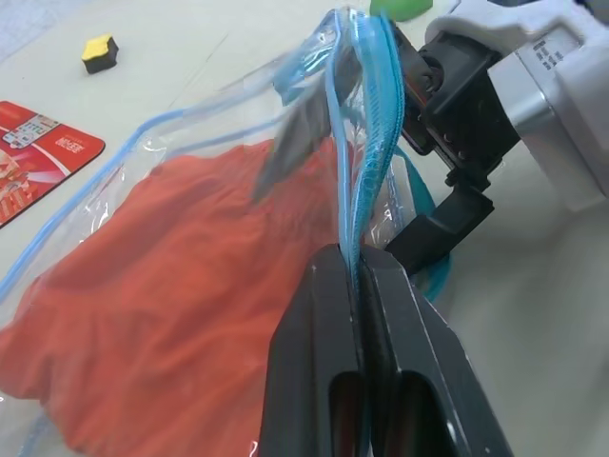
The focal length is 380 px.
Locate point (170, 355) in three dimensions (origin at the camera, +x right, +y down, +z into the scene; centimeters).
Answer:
(-5.9, 5.6, 16.6)

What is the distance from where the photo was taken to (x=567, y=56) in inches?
4.01

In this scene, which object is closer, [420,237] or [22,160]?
[420,237]

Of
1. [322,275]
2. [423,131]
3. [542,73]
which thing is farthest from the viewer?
[423,131]

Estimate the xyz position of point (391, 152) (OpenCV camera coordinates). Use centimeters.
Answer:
(2.2, -1.9, 9.3)

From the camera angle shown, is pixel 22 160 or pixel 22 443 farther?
pixel 22 160

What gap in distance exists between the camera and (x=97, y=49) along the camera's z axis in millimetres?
430

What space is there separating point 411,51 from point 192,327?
0.14m

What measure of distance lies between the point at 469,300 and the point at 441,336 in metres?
0.13

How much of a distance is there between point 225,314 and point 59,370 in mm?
80

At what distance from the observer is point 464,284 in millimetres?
186

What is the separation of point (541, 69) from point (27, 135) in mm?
441

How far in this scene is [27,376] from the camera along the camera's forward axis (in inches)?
6.82

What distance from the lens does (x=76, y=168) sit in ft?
1.05

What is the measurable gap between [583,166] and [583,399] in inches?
3.89

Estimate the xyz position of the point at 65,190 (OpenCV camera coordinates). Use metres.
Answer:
(-0.196, -0.032, 0.304)

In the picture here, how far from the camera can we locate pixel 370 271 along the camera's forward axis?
0.07 meters

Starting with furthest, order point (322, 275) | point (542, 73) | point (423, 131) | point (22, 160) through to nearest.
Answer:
point (22, 160)
point (423, 131)
point (542, 73)
point (322, 275)

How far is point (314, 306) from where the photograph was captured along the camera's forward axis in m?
0.07

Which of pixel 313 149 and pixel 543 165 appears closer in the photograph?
pixel 543 165

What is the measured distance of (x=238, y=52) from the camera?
0.39 m

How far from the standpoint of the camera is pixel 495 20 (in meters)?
0.12

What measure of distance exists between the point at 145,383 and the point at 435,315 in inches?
5.55
